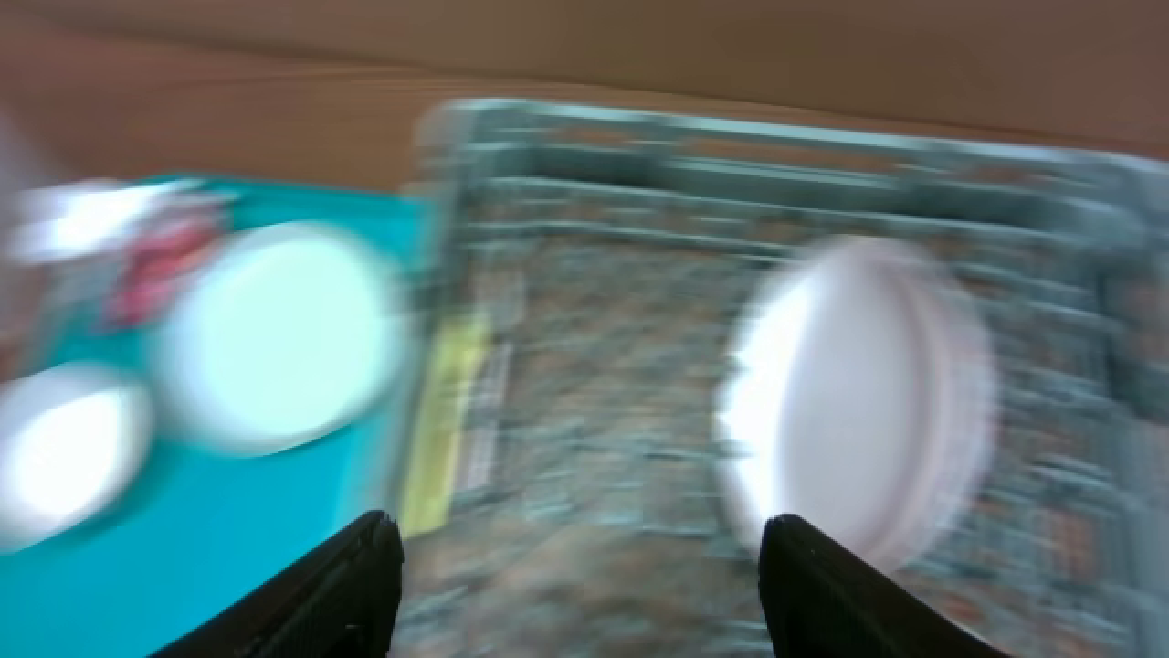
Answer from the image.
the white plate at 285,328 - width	19 centimeters
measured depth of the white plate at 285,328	48 centimeters
